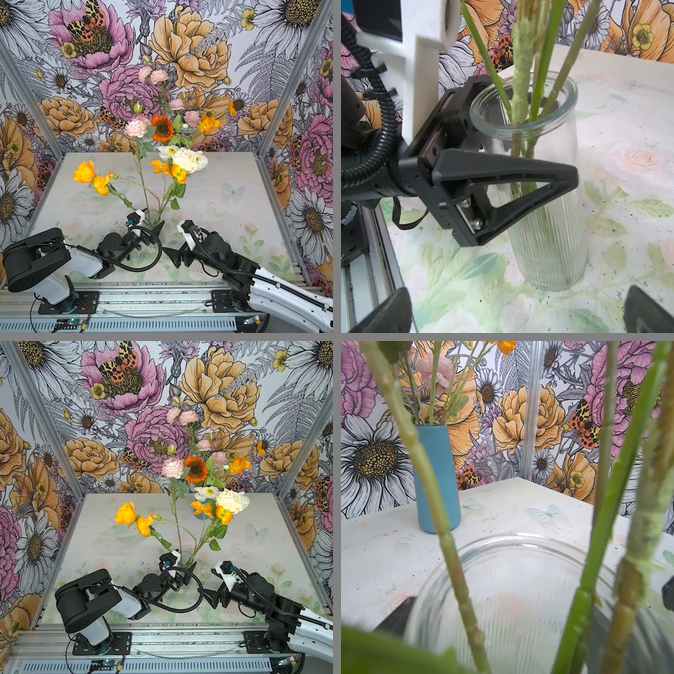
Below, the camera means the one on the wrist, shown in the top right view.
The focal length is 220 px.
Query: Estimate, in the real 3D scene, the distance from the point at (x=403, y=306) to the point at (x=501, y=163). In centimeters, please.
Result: 7.4 centimeters.
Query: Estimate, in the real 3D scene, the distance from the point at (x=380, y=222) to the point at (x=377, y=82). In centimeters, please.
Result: 31.7 centimeters.
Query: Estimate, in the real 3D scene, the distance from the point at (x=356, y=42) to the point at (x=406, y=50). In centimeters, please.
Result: 2.5 centimeters.
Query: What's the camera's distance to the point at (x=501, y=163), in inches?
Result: 4.8 inches.
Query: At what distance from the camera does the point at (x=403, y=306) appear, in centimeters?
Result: 8.6 centimeters.
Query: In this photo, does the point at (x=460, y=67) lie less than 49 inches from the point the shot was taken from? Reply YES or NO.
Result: YES.
